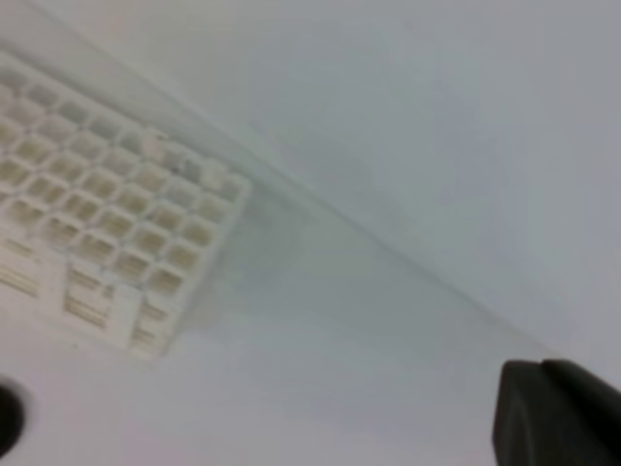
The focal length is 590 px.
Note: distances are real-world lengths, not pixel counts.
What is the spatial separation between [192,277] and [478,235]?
21.1 centimetres

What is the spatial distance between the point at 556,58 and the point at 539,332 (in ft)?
0.80

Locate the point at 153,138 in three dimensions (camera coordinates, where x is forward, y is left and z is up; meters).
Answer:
(0.414, 0.102, 0.078)

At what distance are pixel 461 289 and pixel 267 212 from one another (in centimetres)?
16.9

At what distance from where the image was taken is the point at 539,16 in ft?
0.98

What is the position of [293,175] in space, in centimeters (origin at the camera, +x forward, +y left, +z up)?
(44.9, 0.5, 5.7)

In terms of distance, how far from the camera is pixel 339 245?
1.491 feet

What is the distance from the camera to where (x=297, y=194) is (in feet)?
1.50

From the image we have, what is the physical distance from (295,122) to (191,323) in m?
0.15

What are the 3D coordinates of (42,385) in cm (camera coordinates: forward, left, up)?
(32.6, 14.1, -7.4)

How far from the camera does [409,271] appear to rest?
1.537 ft

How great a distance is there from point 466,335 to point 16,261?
31.9 cm

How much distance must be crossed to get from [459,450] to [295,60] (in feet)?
0.93

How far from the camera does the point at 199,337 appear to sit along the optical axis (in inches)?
14.76

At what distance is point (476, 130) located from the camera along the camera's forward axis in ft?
1.20

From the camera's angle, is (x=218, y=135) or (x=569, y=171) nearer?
(x=569, y=171)

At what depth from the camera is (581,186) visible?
368 millimetres

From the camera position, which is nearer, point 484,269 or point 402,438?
point 402,438

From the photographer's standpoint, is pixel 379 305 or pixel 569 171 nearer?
pixel 569 171

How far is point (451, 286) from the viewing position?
0.48 m

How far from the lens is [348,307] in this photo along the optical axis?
43.0cm
